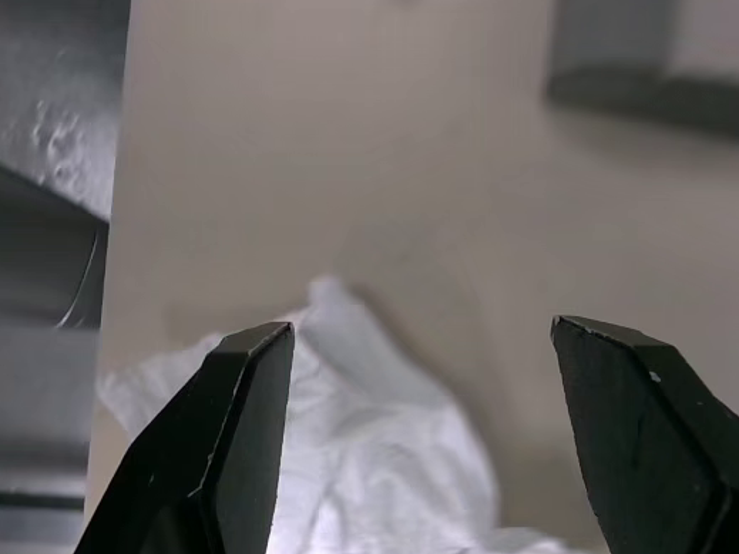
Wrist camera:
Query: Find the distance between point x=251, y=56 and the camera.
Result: 13.5 cm
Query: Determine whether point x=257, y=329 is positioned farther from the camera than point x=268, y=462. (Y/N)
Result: Y
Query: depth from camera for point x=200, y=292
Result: 13.5 cm
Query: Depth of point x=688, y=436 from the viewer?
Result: 6.5 cm
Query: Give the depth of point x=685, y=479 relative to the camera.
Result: 6.5 cm
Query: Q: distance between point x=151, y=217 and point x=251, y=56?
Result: 4.6 cm
